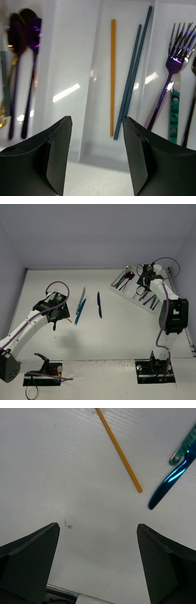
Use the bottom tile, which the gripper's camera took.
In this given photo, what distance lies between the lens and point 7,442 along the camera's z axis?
0.816ft

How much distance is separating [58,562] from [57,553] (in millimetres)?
22

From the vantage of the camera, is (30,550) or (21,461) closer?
(30,550)

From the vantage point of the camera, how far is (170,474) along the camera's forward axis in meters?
0.25

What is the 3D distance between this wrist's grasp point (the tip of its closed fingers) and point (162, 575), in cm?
7.7

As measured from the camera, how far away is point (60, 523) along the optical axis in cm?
28.1

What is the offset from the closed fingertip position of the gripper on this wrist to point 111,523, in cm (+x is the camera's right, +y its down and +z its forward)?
(2.4, 1.1, 12.7)

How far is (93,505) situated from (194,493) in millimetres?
167

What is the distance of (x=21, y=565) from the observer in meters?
0.08

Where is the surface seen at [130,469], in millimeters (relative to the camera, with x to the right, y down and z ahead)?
(51, -58, 249)

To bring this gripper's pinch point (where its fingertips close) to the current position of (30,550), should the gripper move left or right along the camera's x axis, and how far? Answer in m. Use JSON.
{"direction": "left", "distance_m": 0.039}

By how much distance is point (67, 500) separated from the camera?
0.27m

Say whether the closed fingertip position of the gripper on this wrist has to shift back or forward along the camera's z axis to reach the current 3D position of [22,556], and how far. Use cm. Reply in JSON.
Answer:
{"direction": "back", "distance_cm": 6.4}

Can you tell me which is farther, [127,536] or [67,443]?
[127,536]

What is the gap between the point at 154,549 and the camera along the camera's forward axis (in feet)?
0.32

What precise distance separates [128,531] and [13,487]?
0.21m

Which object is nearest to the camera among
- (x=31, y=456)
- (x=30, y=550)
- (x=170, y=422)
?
(x=30, y=550)

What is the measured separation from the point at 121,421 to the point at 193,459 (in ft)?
0.40

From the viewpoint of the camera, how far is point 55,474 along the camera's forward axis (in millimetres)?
258

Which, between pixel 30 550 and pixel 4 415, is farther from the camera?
pixel 4 415

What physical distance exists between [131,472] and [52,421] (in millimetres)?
140

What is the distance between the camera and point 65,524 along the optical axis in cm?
28.1

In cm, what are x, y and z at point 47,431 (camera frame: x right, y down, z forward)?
(-7.6, -11.1, 24.2)

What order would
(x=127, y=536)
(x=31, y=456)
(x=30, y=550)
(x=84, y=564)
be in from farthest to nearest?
(x=84, y=564) > (x=127, y=536) > (x=31, y=456) > (x=30, y=550)

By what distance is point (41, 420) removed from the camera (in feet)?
0.78

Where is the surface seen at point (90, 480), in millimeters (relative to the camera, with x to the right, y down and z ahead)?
(-13, -40, 258)

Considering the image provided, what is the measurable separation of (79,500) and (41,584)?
171 millimetres
